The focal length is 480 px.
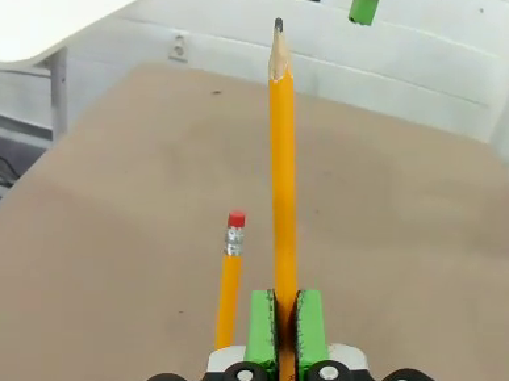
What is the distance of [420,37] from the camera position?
1.485 m

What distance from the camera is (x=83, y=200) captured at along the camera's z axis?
1.445ft

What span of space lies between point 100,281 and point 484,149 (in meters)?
0.601

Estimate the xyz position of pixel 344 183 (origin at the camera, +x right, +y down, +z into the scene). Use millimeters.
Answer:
(104, -8, 540)

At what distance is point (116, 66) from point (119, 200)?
1431 mm

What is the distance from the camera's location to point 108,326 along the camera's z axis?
0.334 m

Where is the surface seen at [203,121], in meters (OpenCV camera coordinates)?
(-0.066, -0.088, 0.601)

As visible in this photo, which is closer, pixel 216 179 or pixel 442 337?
pixel 442 337

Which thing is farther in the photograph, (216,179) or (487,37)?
(487,37)

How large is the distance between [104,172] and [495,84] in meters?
1.486

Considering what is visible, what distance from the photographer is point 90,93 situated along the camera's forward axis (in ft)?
5.957

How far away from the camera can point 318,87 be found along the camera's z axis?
164.7 cm

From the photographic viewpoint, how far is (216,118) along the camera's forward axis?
61.1cm

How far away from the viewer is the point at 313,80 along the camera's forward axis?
163.5cm

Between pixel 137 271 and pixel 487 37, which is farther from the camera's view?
pixel 487 37

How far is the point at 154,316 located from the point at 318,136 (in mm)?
353

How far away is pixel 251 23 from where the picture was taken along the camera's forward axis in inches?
61.31
